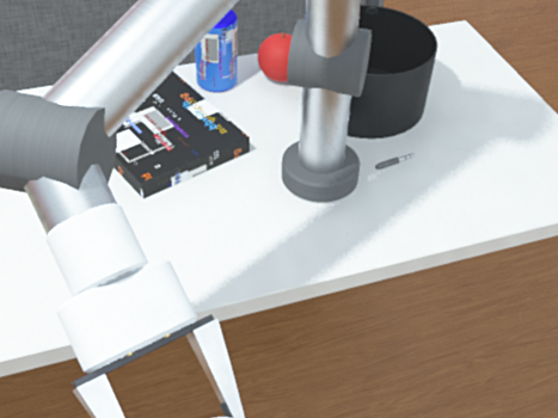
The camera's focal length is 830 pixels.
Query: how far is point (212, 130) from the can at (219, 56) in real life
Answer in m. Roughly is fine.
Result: 0.14
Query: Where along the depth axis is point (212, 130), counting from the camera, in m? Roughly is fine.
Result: 1.20
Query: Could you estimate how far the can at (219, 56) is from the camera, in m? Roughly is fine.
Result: 1.27
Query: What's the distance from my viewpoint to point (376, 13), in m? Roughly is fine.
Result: 1.31
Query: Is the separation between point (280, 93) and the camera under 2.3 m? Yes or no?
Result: yes
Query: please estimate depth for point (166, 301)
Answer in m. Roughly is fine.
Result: 0.68
